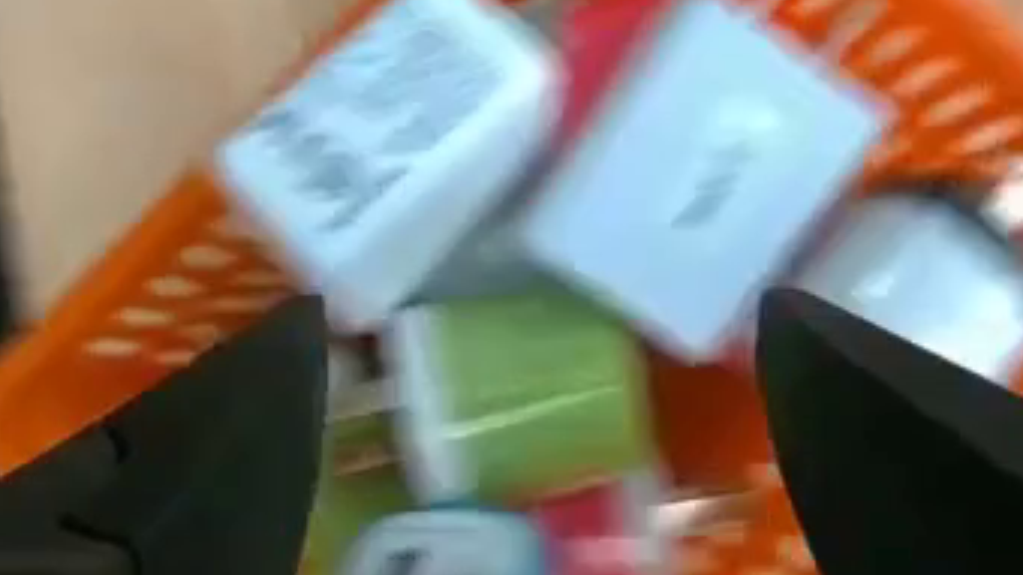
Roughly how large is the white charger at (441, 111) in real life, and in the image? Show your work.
Real size ≈ 4.9 cm
Edge pixels: (280, 251), (533, 33)
Apparent size = √((533 − 280)² + (251 − 33)²) = 334 px
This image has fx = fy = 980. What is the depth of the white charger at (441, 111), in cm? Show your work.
Depth = focal length × real size ÷ apparent size = 980 × 4.9 ÷ 334 = 14.4 cm
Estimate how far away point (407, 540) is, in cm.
14.6
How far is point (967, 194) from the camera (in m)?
0.14
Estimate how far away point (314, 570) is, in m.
0.16
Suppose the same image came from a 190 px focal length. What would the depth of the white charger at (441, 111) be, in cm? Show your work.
Depth = focal length × real size ÷ apparent size = 190 × 4.9 ÷ 334 = 2.8 cm
